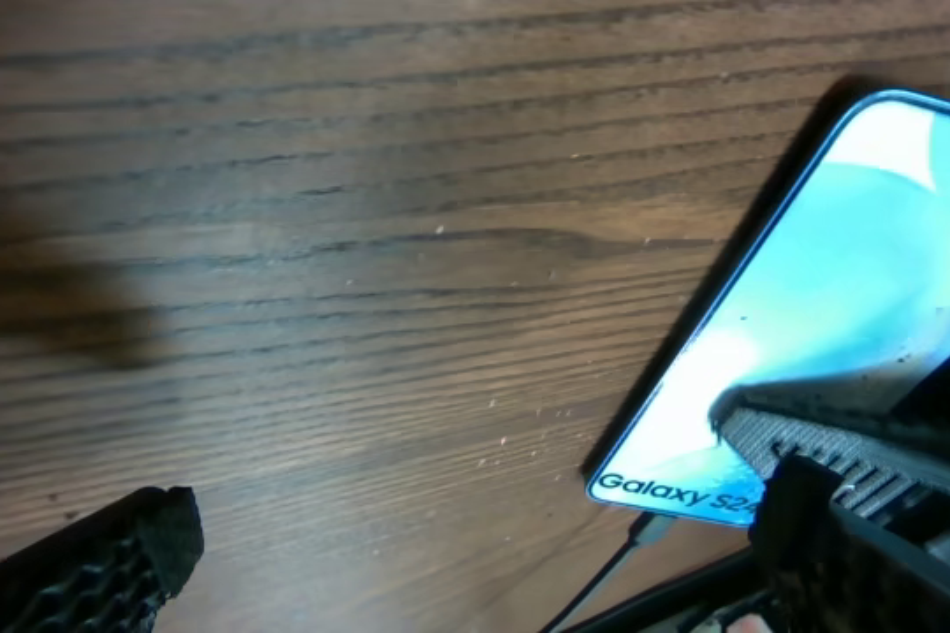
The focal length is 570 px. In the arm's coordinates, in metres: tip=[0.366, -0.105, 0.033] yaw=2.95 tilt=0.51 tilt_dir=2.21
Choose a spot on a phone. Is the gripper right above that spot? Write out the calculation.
Phone: at (836, 291)
Spot straight below the gripper: (379, 343)
Offset right in the picture ≈ 0.120 m
Offset up in the picture ≈ -0.010 m (as if seen from straight overhead; perspective puts the point's pixel above the landing spot)
Picture right, in the arm's axes = (cos(yaw), sin(yaw)) = (cos(2.95), sin(2.95)) = (-0.982, 0.190)
Picture up, in the arm's axes = (-sin(yaw), cos(yaw)) = (-0.190, -0.982)
Move = offset right × picture right + offset up × picture up = 0.120 × (-0.982, 0.190) + (-0.010) × (-0.190, -0.982) = (-0.116, 0.033) m
New position = tip + move = (0.366, -0.105) + (-0.116, 0.033) = (0.250, -0.072) m
Length of the move = √((-0.116)² + 0.033²) = 0.121 m
Lined up (within 0.02 m)? 0.121 ≥ 0.02, so no
